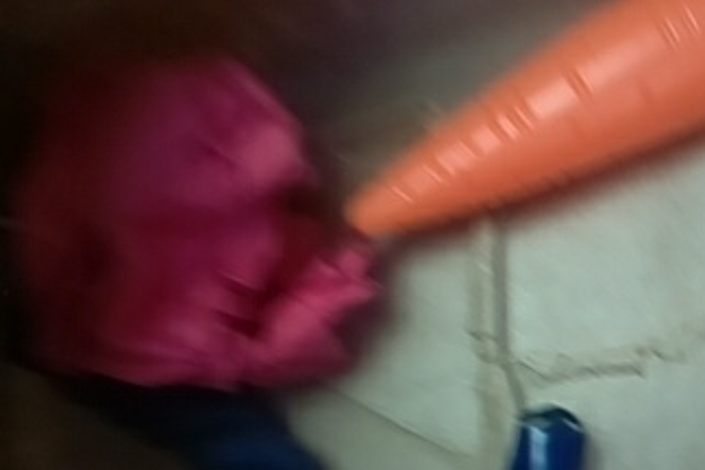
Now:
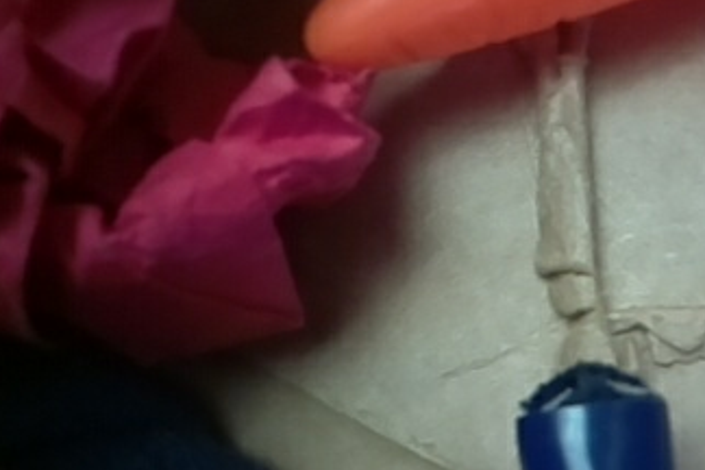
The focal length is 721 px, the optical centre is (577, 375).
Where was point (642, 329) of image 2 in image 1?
[525, 365]
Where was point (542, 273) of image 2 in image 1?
[472, 334]
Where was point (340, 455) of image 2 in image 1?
[365, 428]
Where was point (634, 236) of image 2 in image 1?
[523, 314]
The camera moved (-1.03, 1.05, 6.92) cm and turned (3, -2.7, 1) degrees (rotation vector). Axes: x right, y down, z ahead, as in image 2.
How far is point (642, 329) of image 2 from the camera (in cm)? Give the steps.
In image 1: (525, 365)
Lens distortion: small
Corrected for the turn = (525, 365) rotated by (-3, 2.7, -1) degrees = (559, 403)
Parallax in x = 559 - 642 = -83 px
Pixels from centre = 559 - 577 = -18 px
Depth = (focal length × move right - pixels from centre × move ahead) / parallax = (721 × (-1.03) - (-18) × 6.92) / (-83) = (-742.63 - (-124.56)) / (-83) = -618.07 / (-83) = 7.4 cm
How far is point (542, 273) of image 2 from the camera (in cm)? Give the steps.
In image 1: (472, 334)
Lens distortion: small
Corrected for the turn = (472, 334) rotated by (-3, 2.7, -1) degrees = (506, 373)
Parallax in y = 373 - 273 = 100 px
Pixels from centre = 373 - 375 = -2 px
Depth = (focal length × move down - pixels from centre × move ahead) / parallax = (721 × 1.05 - (-2) × 6.92) / 100 = (757.05 - (-13.84)) / 100 = 770.89 / 100 = 7.7 cm
